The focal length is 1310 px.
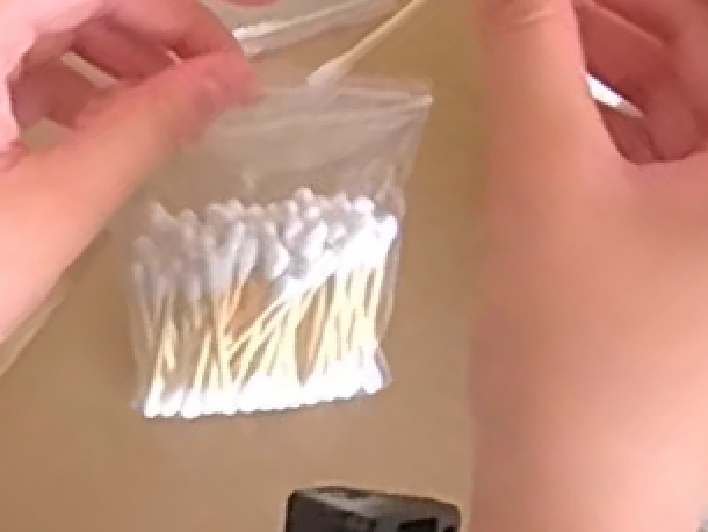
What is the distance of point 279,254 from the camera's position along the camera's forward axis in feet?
1.034

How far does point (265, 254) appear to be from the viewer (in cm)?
31.6

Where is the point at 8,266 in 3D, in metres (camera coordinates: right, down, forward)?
(-0.066, 0.000, 0.247)

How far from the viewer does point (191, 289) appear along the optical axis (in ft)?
1.023

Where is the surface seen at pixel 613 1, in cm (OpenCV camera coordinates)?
(4.9, -5.0, 25.1)

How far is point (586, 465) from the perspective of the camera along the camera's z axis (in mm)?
208

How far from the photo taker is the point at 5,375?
37.3 centimetres

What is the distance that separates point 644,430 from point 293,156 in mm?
115

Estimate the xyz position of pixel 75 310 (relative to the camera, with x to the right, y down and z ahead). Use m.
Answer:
(-0.082, 0.013, 0.381)

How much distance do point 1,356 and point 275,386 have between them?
83 mm

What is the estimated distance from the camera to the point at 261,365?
0.352m

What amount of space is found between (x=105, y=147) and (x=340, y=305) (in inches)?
3.75

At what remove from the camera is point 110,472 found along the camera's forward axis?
1.177 feet

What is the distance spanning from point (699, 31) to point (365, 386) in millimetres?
161

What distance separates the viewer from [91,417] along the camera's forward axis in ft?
1.199

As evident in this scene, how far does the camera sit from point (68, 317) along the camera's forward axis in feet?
1.246

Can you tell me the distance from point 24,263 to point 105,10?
0.210ft
